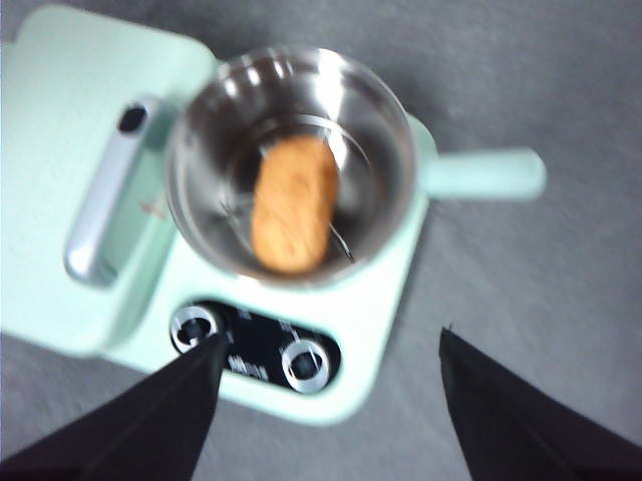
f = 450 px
For the oblong orange-brown potato @ (295,189) versus the small mint-green steamer @ (70,75), the deeper object is the small mint-green steamer.
The overall length of the oblong orange-brown potato @ (295,189) works out to 8.8 cm.
In reality, the oblong orange-brown potato @ (295,189) is 4.8 cm wide.
Between the oblong orange-brown potato @ (295,189) and the small mint-green steamer @ (70,75), the distance is 21.0 cm.
